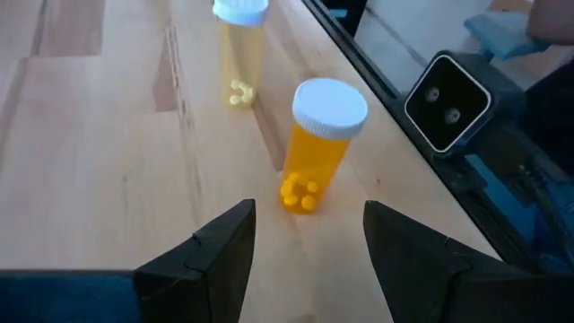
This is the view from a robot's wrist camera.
* **L/R of the yellowish bottle at (x=239, y=49) w.r.t. gripper:** left
* **tool tip to the yellowish bottle at (x=239, y=49) along axis:** 7cm
* **the orange bottle at (x=320, y=143) distance from fingertips:** 3cm
